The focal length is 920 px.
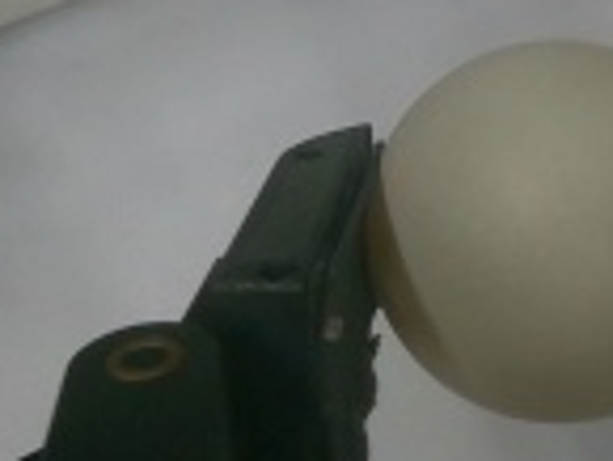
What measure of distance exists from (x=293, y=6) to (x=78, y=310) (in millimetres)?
100

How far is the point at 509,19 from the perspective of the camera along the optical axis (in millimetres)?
259

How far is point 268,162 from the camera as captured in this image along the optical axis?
0.253 metres

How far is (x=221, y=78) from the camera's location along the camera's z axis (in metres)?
0.258

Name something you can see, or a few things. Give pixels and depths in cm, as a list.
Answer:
- cream ball (560, 226): 6.7 cm

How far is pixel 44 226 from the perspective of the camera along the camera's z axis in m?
0.252

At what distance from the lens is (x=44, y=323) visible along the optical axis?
0.246m

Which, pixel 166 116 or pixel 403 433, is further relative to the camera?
pixel 166 116

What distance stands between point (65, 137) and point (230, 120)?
1.70 inches

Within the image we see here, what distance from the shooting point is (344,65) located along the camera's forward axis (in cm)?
25.8

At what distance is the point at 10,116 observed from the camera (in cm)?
25.8

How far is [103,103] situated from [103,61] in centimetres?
1.2

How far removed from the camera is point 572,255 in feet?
0.220

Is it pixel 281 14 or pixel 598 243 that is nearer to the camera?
pixel 598 243

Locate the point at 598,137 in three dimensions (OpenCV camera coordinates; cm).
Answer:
(2.3, -0.7, 6.9)

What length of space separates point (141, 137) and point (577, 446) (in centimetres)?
14.1

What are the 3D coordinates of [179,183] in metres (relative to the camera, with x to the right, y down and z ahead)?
(-0.032, -0.013, 0.253)
